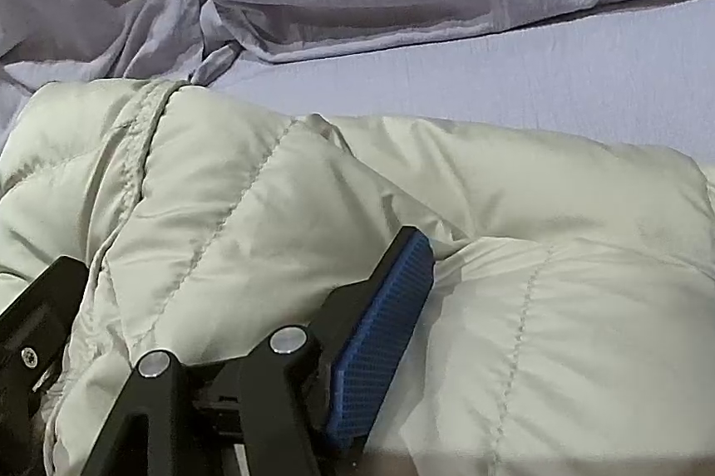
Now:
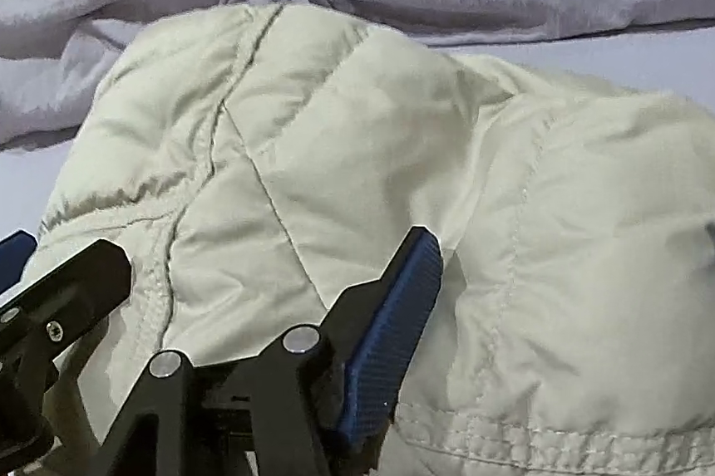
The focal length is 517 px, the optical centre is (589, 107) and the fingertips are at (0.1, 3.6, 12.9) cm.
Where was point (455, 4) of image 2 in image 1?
out of view
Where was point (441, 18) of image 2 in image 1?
[363, 17]
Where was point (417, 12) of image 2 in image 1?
[334, 13]
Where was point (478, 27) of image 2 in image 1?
[408, 24]
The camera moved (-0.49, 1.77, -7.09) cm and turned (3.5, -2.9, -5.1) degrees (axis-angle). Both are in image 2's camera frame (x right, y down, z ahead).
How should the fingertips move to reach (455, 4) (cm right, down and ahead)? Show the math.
Same point in image 1: out of view, so can't triangulate
Depth ~ 32.9 cm
Right of the camera ~ -8.9 cm
Down from the camera ~ -6.8 cm
From the fingertips = (right, down, depth) - fingertips = (-8.9, -6.8, 32.9) - (0.1, 3.6, 12.9) = (-9.0, -10.4, 20.0) cm
Between the fingers? no
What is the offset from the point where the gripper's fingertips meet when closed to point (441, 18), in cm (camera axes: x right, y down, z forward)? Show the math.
Same point in image 1: (363, 17)
Lens distortion: too large to triangulate
Depth ~ 33.9 cm
Right of the camera ~ -10.1 cm
Down from the camera ~ -6.1 cm
From the fingertips = (right, down, depth) - fingertips = (-10.1, -6.1, 33.9) - (0.1, 3.6, 12.9) = (-10.2, -9.7, 21.0) cm
Between the fingers? no
